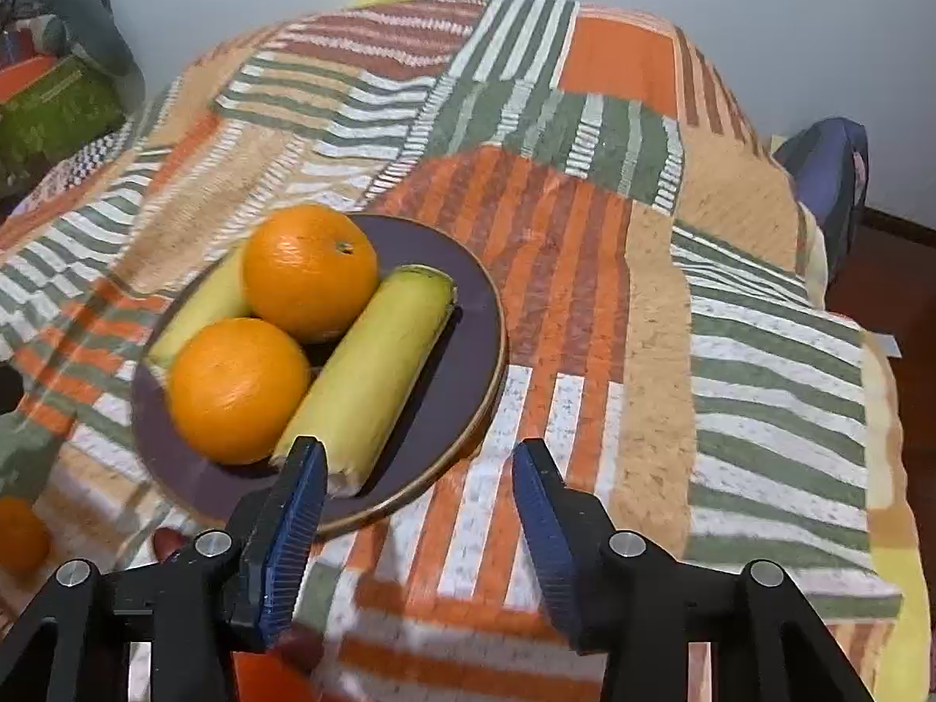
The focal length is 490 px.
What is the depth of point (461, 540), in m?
0.165
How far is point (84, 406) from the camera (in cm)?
23.3
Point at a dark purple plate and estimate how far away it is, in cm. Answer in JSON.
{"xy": [450, 407], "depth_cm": 19.3}
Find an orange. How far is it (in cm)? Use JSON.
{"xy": [310, 269], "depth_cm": 20.3}
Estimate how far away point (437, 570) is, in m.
0.159
